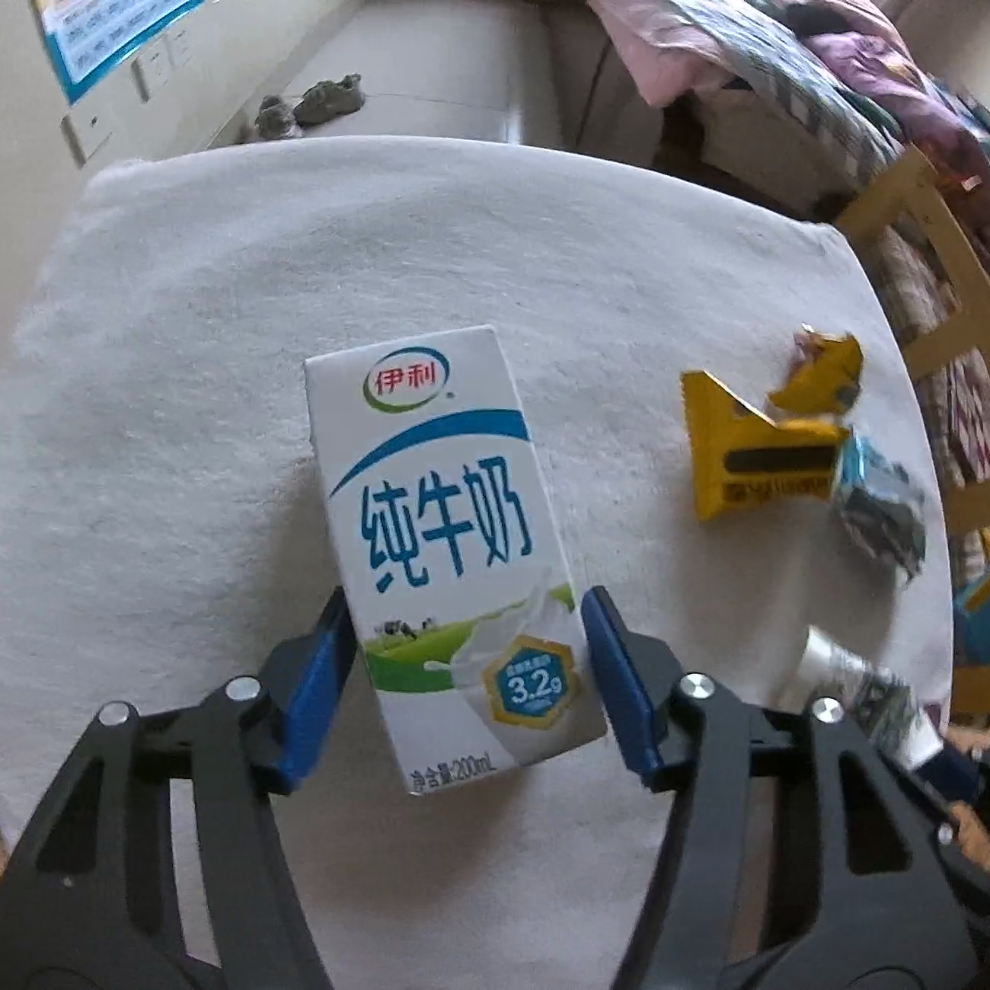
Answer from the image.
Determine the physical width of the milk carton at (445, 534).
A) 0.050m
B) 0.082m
A

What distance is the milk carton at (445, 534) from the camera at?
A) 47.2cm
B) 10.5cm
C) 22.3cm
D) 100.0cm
B

